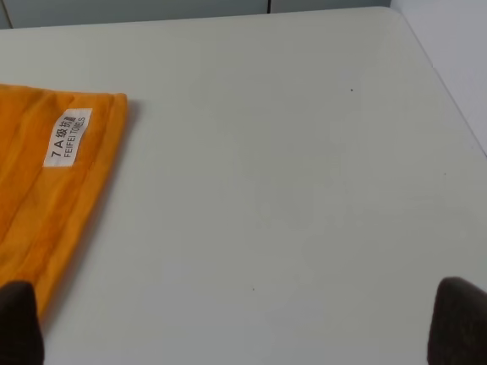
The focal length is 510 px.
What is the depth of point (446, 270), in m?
0.370
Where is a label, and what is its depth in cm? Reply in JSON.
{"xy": [69, 137], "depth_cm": 46.9}
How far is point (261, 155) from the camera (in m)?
0.459
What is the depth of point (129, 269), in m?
0.380
